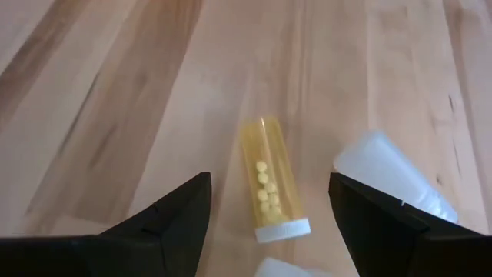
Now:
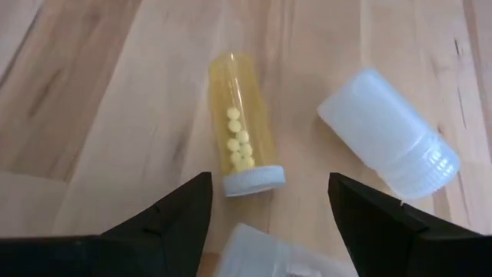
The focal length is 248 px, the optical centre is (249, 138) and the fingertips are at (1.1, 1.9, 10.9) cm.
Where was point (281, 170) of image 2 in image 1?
[307, 222]
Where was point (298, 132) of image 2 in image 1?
[317, 183]
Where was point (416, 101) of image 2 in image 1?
[417, 156]
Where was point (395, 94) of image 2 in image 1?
[400, 155]
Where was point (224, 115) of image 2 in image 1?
[254, 168]
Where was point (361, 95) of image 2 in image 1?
[370, 155]
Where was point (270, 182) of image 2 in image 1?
[297, 233]
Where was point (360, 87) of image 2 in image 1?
[370, 149]
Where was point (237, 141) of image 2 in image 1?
[265, 192]
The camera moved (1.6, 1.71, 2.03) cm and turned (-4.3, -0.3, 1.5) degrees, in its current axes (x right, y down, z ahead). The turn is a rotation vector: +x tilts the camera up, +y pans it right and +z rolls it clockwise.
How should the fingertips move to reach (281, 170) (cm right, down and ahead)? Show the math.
Match in image 1: (307, 222)
Lens distortion: small
Without the rotation = (307, 222) rotated by (4.3, 0.3, -1.5) degrees = (309, 200)
Parallax in y = 200 - 170 = 30 px
Pixels from centre = 200 - 138 = 62 px
Depth = (focal length * move down - pixels from centre * move ahead) / parallax = (248 * 1.71 - 62 * 2.03) / 30 = (424.08 - 125.86) / 30 = 298.22 / 30 = 9.9 cm
Right of the camera = (x - centre x) * depth / focal length = (281 - 249) * 9.9 / 248 = 1.3 cm
Down from the camera = (y - centre y) * depth / focal length = (170 - 138) * 9.9 / 248 = 1.3 cm
Offset = (right, down, depth) - fingertips = (1.3, 1.3, 9.9) - (1.1, 1.9, 10.9) = (0.2, -0.6, -1.0) cm
Between the fingers? yes
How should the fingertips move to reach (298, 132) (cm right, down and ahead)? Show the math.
Match in image 1: (317, 183)
Lens distortion: small
Without the rotation = (317, 183) rotated by (4.3, 0.3, -1.5) degrees = (319, 162)
Parallax in y = 162 - 132 = 30 px
Pixels from centre = 162 - 138 = 24 px
Depth = (focal length * move down - pixels from centre * move ahead) / parallax = (248 * 1.71 - 24 * 2.03) / 30 = (424.08 - 48.72) / 30 = 375.36 / 30 = 12.5 cm
Right of the camera = (x - centre x) * depth / focal length = (298 - 249) * 12.5 / 248 = 2.5 cm
Down from the camera = (y - centre y) * depth / focal length = (132 - 138) * 12.5 / 248 = -0.3 cm
Offset = (right, down, depth) - fingertips = (2.5, -0.3, 12.5) - (1.1, 1.9, 10.9) = (1.4, -2.2, 1.6) cm
Between the fingers? no
